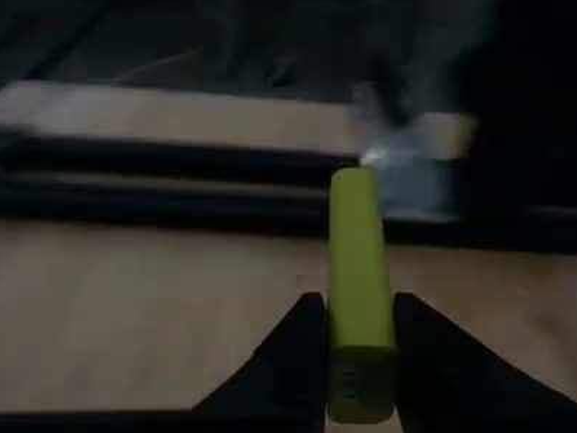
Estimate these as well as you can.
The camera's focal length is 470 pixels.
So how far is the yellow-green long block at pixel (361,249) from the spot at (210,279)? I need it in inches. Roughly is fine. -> 7 in
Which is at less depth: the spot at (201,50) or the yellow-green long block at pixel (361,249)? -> the yellow-green long block at pixel (361,249)
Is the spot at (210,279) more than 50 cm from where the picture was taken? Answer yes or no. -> no
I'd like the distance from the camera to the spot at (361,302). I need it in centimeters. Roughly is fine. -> 10 cm
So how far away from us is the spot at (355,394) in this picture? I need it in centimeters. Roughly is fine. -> 9 cm
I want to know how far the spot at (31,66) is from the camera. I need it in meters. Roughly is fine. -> 2.57 m
